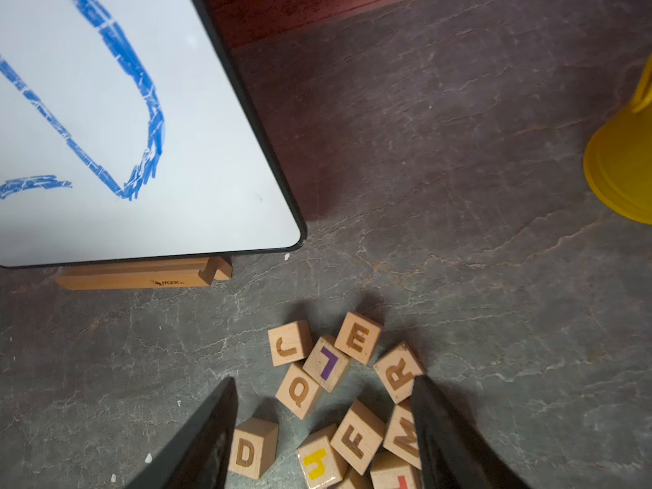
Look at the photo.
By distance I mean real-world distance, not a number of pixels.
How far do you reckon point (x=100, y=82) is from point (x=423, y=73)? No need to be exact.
28 cm
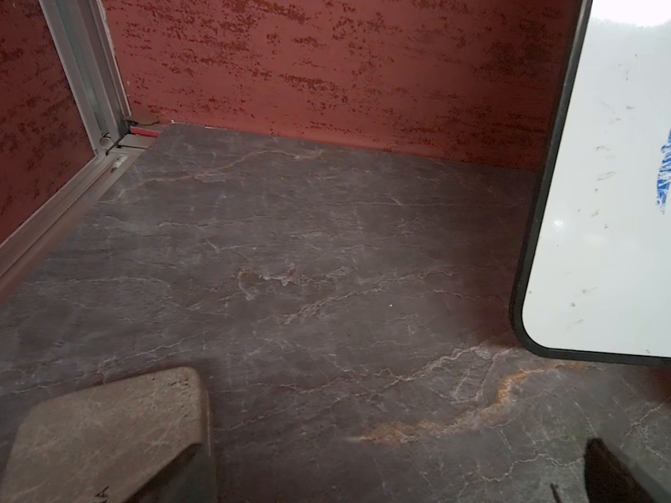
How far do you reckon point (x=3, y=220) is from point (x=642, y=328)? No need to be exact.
47 cm
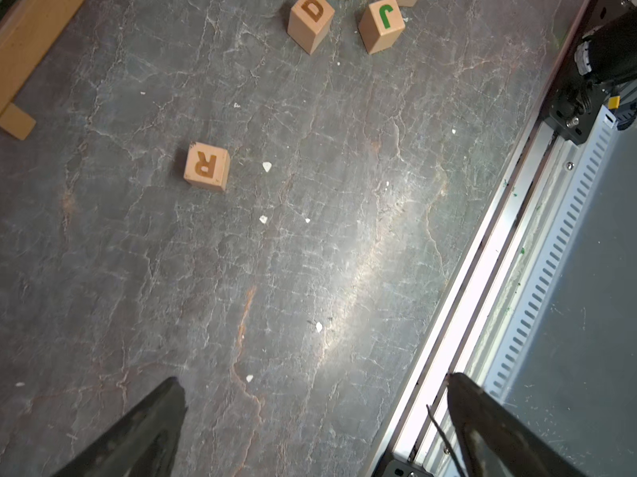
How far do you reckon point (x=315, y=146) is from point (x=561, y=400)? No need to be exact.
42 cm
